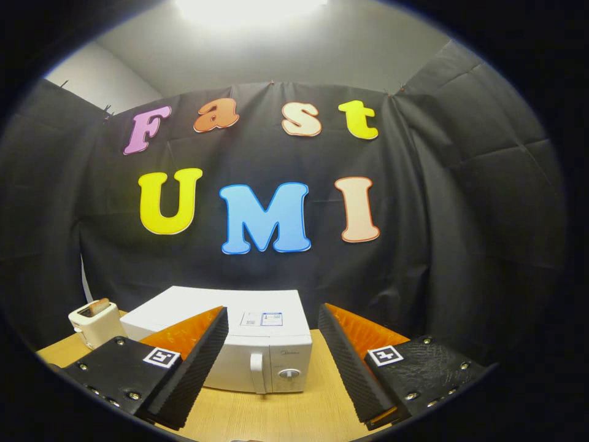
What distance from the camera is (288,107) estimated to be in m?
0.81

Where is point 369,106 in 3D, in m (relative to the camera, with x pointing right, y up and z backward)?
(0.423, 0.708, -0.864)

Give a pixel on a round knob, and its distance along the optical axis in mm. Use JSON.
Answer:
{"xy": [289, 373], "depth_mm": 277}

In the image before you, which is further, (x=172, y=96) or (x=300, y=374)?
(x=172, y=96)

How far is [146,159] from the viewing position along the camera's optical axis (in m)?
0.70

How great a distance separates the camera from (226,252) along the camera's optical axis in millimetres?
717

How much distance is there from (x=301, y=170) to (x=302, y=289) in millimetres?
536

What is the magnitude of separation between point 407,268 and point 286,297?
22.09 inches

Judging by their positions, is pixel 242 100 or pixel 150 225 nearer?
pixel 150 225

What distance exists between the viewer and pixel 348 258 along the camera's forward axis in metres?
0.76

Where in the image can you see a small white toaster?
(96, 322)

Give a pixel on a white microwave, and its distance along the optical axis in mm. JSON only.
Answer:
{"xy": [246, 334], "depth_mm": 298}

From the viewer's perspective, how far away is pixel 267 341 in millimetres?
282

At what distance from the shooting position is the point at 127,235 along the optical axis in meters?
0.65

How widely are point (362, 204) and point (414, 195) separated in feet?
0.83

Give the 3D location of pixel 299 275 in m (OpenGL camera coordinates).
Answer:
(0.023, -0.237, -0.742)

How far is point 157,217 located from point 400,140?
1169mm

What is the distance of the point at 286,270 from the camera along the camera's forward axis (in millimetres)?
740

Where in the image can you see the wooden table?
(270, 414)

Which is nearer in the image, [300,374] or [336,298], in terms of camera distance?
[300,374]

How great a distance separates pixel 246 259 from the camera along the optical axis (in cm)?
72.6
